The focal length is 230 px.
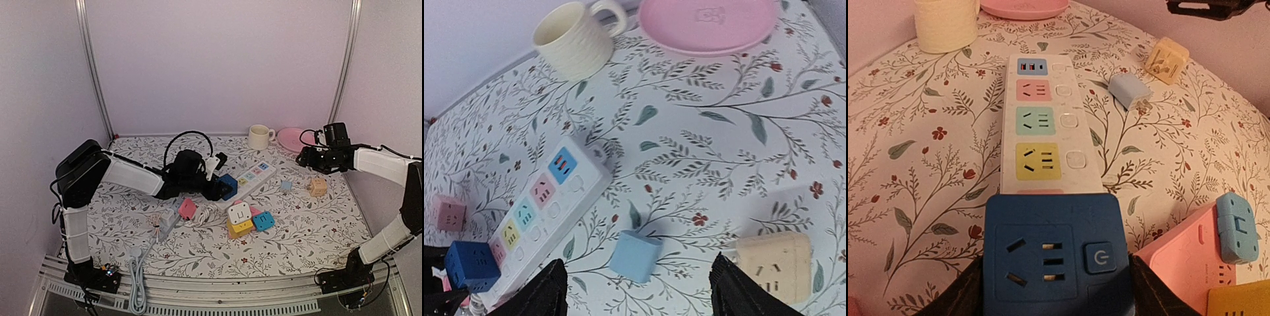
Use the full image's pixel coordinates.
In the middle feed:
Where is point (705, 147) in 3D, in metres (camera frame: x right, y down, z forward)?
(0.073, -0.009, 0.228)

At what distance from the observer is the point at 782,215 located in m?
0.18

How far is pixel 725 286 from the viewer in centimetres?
7.6

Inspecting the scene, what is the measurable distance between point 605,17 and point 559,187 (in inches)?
12.49

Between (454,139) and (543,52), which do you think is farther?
(454,139)

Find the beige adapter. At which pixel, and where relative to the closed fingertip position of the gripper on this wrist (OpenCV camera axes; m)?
(773, 266), offset (0.098, 0.028, 0.034)

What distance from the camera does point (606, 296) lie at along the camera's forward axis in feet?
0.72

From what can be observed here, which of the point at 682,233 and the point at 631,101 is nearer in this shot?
the point at 682,233

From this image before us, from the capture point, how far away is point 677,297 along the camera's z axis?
19.4cm

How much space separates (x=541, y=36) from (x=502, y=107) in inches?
7.18

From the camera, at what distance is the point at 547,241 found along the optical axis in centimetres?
23.5

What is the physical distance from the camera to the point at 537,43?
268 millimetres

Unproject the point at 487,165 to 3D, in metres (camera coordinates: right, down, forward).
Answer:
(-0.275, 0.018, 0.355)

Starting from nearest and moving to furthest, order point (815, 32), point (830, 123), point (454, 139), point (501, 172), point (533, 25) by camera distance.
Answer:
1. point (830, 123)
2. point (815, 32)
3. point (501, 172)
4. point (533, 25)
5. point (454, 139)

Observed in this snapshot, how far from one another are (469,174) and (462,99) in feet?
0.93

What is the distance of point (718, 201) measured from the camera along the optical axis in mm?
209

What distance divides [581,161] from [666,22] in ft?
0.76

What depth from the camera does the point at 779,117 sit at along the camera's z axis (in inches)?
8.11
